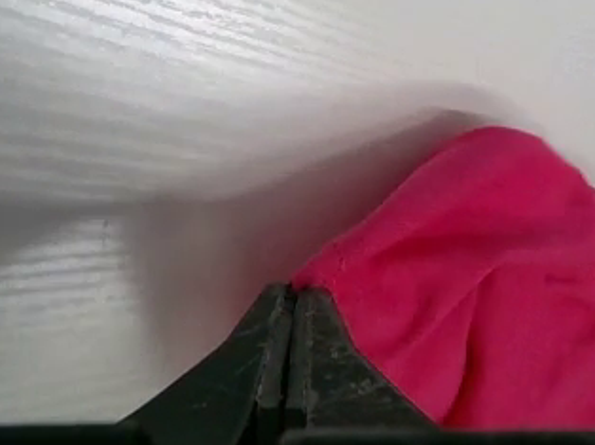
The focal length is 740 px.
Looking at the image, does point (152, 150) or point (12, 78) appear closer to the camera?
point (12, 78)

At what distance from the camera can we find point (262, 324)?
0.117 meters

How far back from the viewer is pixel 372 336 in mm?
208

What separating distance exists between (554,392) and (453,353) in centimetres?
8.6

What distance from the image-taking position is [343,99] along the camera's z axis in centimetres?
18.6

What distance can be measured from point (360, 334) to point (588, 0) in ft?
0.453

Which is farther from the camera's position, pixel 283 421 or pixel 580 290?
pixel 580 290

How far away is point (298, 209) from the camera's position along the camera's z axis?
0.189 m

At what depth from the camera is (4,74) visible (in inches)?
5.14

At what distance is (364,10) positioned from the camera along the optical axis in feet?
0.592

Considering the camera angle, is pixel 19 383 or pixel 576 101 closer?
pixel 19 383

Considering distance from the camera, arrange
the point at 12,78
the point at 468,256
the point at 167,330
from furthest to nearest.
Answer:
the point at 468,256 → the point at 167,330 → the point at 12,78

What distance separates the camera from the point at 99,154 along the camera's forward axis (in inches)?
5.82

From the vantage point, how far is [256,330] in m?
0.113

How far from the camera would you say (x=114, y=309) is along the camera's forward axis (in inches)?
6.41

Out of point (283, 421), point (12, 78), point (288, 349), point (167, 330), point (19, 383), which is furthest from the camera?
point (167, 330)

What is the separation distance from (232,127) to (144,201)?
0.084 feet

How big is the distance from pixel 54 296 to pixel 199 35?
6.1cm

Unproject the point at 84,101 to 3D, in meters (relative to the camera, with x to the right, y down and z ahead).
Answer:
(-0.040, -0.023, 0.142)

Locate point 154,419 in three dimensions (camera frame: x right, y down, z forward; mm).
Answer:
(-15, 21, 81)

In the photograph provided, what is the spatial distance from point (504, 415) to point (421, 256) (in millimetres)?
94

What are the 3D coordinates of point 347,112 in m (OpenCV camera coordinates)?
(0.013, -0.028, 0.189)

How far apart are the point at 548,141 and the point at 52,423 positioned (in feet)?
0.604
